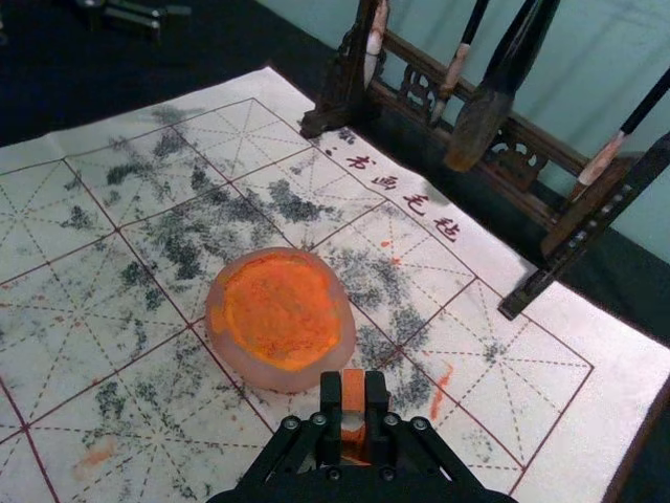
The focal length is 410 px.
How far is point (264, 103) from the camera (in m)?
0.439
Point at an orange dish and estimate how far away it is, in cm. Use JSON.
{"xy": [280, 320], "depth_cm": 26.3}
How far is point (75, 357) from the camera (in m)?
0.244
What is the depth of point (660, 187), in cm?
35.0
